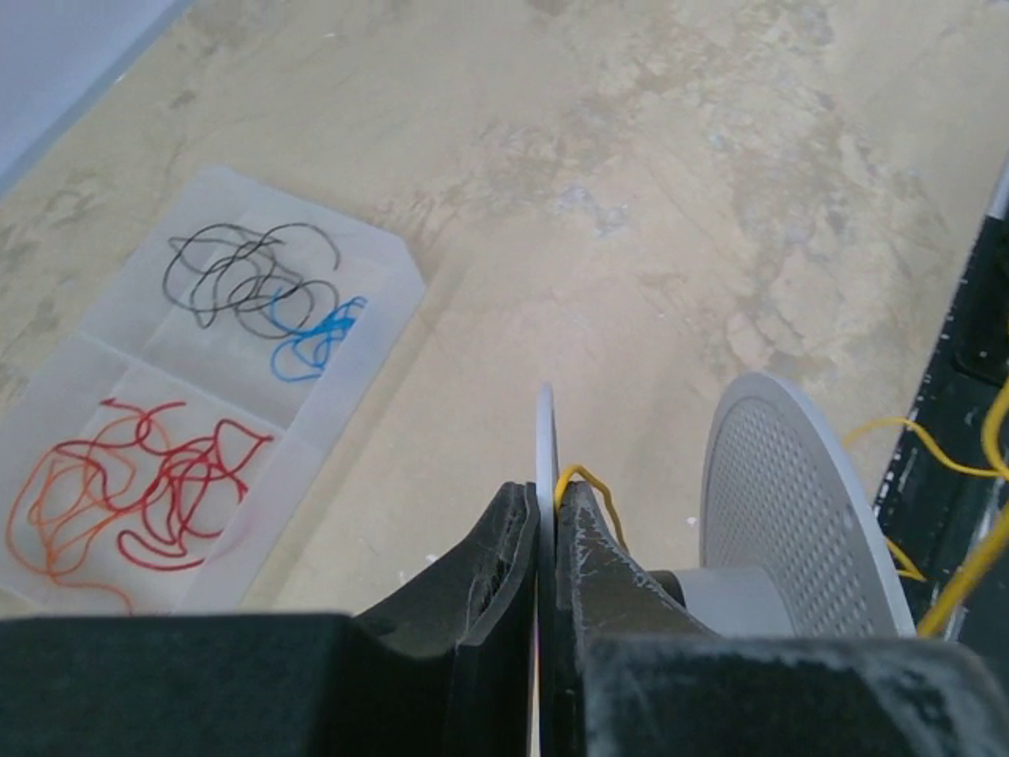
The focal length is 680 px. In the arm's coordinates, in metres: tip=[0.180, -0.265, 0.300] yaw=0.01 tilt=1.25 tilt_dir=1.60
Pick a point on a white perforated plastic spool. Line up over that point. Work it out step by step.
White perforated plastic spool: at (787, 519)
Going straight down, the gripper lands at: (602, 616)
Error right in the image ≈ 0.056 m
Error up in the image ≈ 0.000 m
Image right, in the arm's axes = (cos(yaw), sin(yaw)) = (cos(0.01), sin(0.01)) = (1.000, 0.010)
Image up, in the arm's axes = (-sin(yaw), cos(yaw)) = (-0.010, 1.000)
Move = error right * image right + error up * image up = 0.056 * (1.000, 0.010) + 0.000 * (-0.010, 1.000) = (0.056, 0.001) m
Target = tip + move = (0.180, -0.265) + (0.056, 0.001) = (0.236, -0.264) m
Length of the move = sqrt(0.056^2 + 0.001^2) = 0.056 m
Lined up before the move (within 0.02 m)? 0.056 >= 0.02, so no
